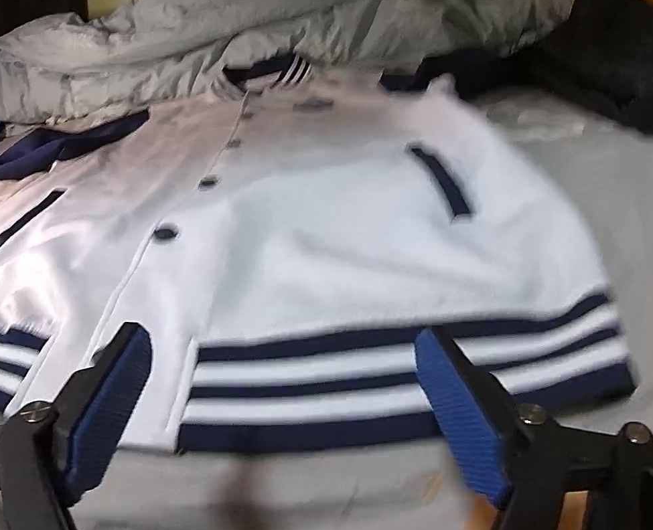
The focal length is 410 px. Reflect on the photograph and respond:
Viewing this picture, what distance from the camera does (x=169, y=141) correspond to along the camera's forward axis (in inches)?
21.03

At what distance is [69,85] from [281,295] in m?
0.89

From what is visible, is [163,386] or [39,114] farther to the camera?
[39,114]

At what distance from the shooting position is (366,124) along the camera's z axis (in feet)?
1.53

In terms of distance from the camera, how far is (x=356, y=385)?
172 mm

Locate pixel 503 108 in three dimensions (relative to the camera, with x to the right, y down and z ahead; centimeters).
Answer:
(22.8, -18.9, 45.9)

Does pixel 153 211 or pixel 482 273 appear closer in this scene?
pixel 482 273

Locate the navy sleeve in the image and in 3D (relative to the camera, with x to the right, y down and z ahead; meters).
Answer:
[60,146], at (-0.383, -0.166, 0.488)

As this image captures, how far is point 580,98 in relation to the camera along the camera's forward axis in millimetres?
417

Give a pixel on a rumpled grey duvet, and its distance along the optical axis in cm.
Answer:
(282, 6), 71.3 cm

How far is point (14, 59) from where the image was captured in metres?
0.72

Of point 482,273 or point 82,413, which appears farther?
point 482,273

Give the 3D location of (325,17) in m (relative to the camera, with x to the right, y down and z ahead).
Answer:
(0.010, -0.501, 0.729)

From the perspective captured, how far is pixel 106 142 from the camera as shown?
0.56 meters

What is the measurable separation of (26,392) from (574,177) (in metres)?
0.41

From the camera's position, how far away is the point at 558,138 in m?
0.36

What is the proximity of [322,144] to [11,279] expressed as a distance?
333 mm

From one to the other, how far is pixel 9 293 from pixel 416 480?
297mm

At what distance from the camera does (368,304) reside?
205 mm
